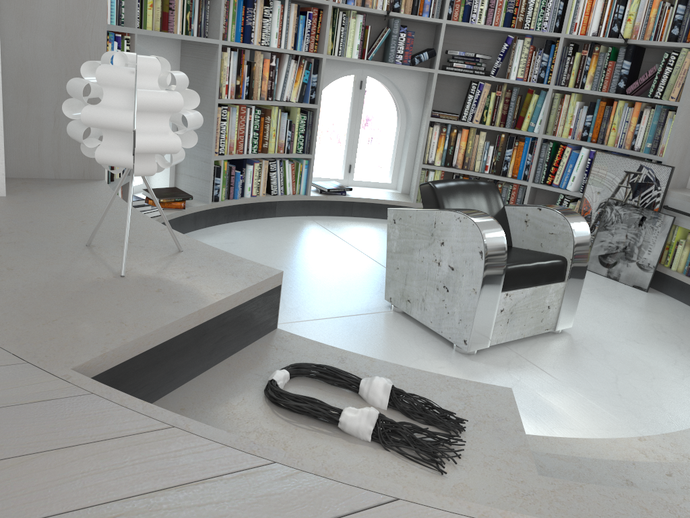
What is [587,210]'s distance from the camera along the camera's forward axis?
179 inches

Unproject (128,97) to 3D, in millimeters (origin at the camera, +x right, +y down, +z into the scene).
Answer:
(-503, -333, 1387)

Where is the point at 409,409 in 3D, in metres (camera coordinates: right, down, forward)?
(0.14, 0.38, 1.34)

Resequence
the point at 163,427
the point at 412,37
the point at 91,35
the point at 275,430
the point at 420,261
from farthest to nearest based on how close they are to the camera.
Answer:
1. the point at 412,37
2. the point at 420,261
3. the point at 91,35
4. the point at 275,430
5. the point at 163,427

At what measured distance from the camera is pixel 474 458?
1.24 m

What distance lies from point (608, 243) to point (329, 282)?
2189 millimetres

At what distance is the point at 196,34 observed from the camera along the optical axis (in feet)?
12.5

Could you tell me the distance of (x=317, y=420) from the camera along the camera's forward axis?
1295 millimetres

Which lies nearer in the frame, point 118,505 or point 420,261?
point 118,505

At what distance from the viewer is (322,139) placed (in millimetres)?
31561

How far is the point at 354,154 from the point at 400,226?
92.3 inches

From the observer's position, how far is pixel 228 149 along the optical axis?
4.29 m

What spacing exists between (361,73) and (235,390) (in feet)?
13.8

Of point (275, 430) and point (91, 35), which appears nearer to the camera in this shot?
point (275, 430)

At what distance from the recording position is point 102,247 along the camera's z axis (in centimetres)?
164

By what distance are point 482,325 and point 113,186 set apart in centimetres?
195

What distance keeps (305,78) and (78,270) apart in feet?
11.1

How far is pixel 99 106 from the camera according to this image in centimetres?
136

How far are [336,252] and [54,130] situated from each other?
7.18 feet

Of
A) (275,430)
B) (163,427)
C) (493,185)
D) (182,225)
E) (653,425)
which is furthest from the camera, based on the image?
(182,225)

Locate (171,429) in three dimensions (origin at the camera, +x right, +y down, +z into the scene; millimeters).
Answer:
(-268, 292, 923)

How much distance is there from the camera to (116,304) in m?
1.31
